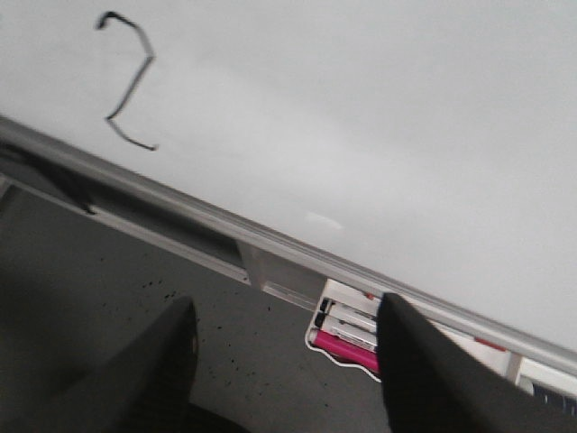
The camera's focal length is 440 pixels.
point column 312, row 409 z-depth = 1077 mm
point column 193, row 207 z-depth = 330 mm
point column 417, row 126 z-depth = 238 mm
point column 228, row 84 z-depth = 266 mm
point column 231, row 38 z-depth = 249 mm
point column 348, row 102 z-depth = 245 mm
